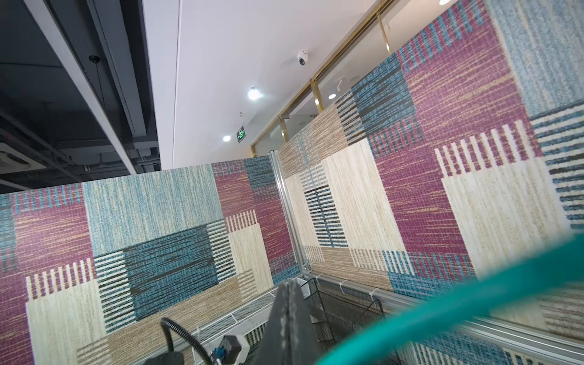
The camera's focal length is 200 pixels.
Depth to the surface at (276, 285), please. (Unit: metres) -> 0.886m
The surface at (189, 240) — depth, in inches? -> 29.6in
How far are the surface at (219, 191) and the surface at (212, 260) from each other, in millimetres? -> 251mm
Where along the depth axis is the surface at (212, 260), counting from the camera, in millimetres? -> 777mm
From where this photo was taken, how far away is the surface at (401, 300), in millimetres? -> 536mm
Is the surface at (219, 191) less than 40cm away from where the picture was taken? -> no
